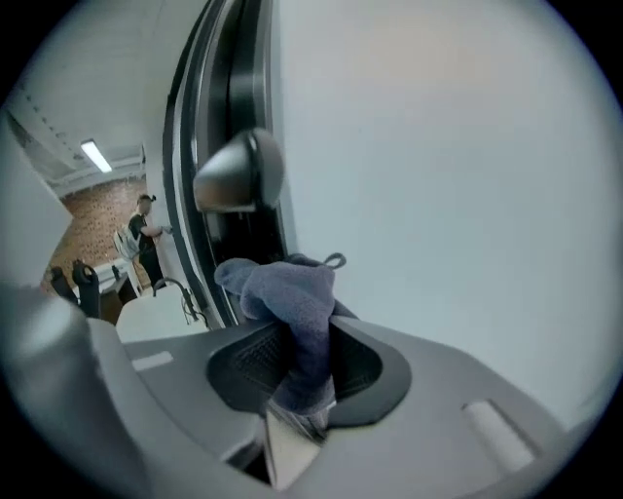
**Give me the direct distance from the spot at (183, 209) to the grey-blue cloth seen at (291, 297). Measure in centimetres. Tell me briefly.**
Roughly 20.0 cm.

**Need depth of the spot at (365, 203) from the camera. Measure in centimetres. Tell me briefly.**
8.7 cm.

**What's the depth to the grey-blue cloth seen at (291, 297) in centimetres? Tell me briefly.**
Its depth is about 8.5 cm.

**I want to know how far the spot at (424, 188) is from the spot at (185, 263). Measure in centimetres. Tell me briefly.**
Roughly 187.5 cm in a straight line.

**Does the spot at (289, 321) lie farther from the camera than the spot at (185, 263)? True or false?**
false

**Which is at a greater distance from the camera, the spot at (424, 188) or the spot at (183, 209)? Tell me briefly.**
The spot at (183, 209) is further.

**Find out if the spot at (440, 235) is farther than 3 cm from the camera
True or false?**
true

